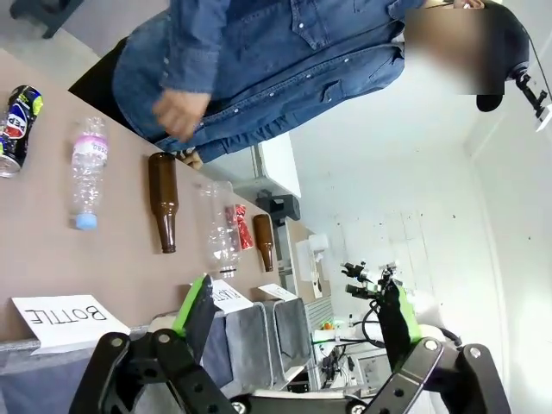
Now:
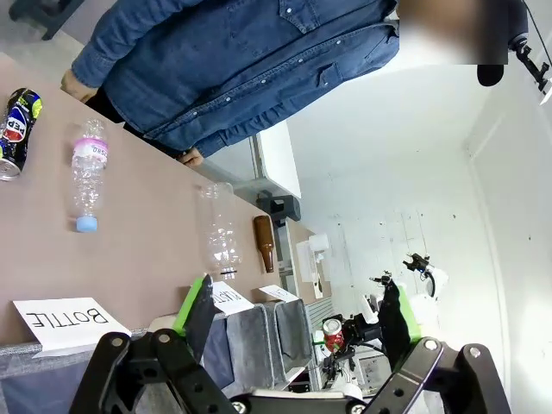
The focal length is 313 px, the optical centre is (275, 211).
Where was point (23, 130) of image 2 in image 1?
[24, 127]
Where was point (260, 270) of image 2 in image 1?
[260, 269]
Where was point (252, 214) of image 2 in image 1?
[251, 213]
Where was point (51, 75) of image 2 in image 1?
[52, 73]
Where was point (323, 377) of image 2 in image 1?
[322, 377]
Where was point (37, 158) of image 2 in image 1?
[37, 155]
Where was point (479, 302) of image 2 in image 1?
[479, 302]
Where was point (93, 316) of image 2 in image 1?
[92, 314]
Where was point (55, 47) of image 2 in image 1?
[55, 44]
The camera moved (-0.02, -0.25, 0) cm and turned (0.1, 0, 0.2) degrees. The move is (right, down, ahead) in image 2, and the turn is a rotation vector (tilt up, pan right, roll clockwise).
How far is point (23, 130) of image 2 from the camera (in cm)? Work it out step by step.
Match in image 1: (24, 127)
Lens distortion: too large to triangulate
Depth by eye: about 28.7 cm
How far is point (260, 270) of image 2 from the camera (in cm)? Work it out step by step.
Match in image 1: (260, 269)
Lens distortion: small
Without the rotation = (260, 269) rotated by (-0.1, 0, -0.2) degrees = (260, 270)
Shift in x = 260 - 260 = 0 px, too small to triangulate
Depth by eye: about 102.1 cm
